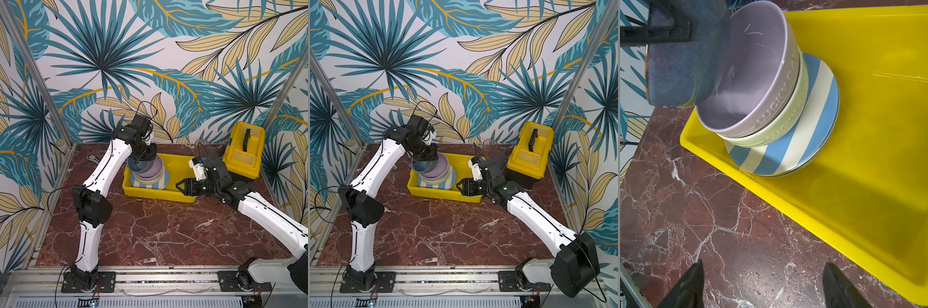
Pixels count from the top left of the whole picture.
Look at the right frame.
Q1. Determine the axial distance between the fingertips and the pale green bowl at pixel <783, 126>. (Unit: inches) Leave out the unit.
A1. 6.6

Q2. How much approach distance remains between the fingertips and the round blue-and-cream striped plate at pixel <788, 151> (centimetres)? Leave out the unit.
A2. 19.7

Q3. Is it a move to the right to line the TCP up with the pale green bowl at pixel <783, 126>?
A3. yes

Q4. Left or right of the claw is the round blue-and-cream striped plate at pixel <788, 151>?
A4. right

